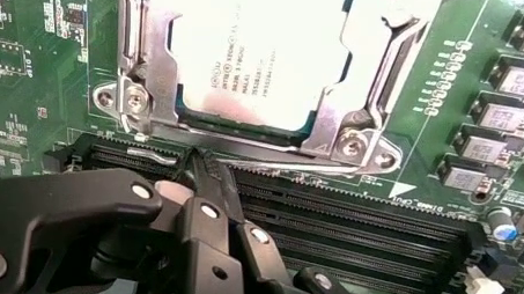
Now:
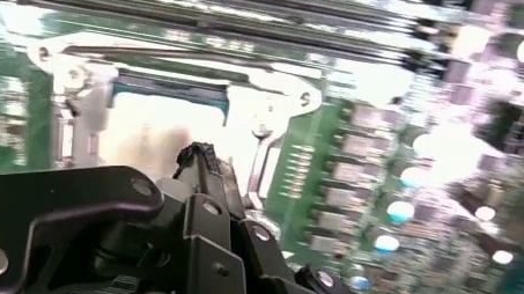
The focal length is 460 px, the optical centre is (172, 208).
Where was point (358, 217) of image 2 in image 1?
[521, 145]
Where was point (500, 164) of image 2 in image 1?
out of view
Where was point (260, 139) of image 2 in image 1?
[394, 31]
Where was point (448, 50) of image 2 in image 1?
out of view
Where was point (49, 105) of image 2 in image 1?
out of view
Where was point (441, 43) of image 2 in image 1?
out of view
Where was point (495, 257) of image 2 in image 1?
out of view
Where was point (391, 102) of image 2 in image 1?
out of view
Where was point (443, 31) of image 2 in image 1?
out of view
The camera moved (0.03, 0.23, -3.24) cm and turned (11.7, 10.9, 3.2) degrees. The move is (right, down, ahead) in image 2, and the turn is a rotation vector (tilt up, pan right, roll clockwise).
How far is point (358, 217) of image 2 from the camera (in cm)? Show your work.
In image 1: (521, 145)
Lens distortion: too large to triangulate
Estimated depth ≈ 18.4 cm
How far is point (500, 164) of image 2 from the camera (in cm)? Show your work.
In image 1: out of view, so can't triangulate
Estimated depth ≈ 17.1 cm
